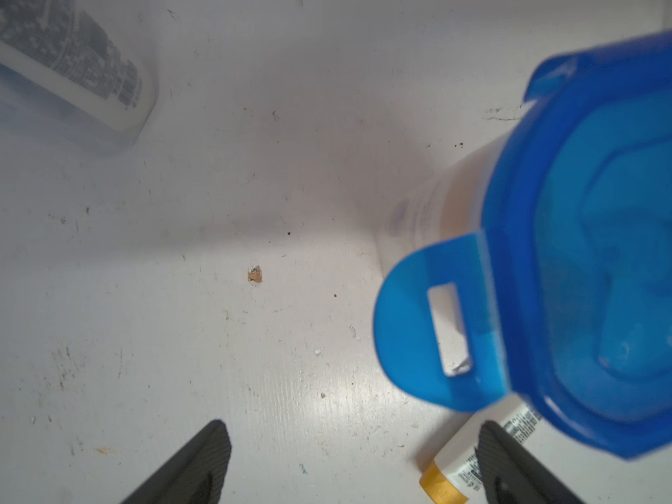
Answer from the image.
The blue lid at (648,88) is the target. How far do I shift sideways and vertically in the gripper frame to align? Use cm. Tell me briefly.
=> Move 7 centimetres right and 9 centimetres up.
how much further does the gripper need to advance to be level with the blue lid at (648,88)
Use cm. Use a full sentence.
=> The forward offset of the blue lid at (648,88) from the gripper's fingertips along the gripper's pointing direction is 1 centimetre.
